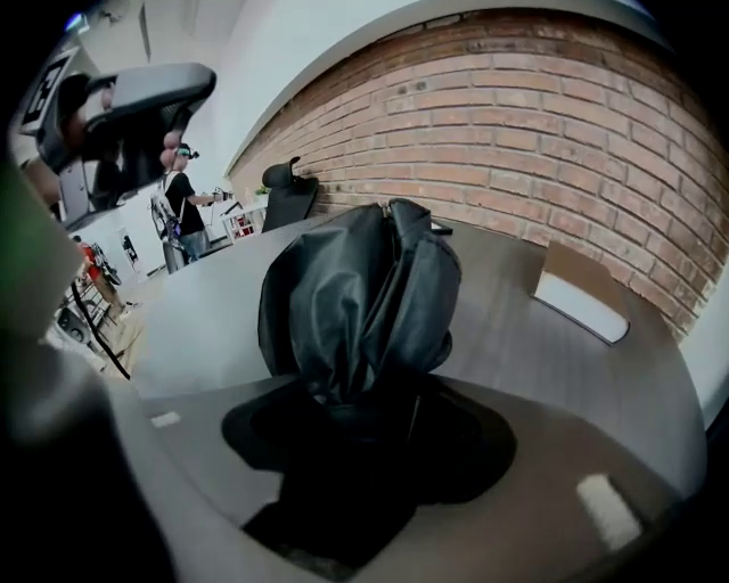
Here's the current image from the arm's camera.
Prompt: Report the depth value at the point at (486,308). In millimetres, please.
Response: 193 millimetres

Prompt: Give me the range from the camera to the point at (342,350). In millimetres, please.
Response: 69 millimetres

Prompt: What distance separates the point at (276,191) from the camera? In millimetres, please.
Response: 985 millimetres

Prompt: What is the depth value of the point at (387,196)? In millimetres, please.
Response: 619 millimetres

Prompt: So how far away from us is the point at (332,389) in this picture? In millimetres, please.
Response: 68 millimetres

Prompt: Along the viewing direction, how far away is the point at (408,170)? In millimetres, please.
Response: 511 millimetres

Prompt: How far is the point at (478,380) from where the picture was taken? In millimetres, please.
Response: 124 millimetres

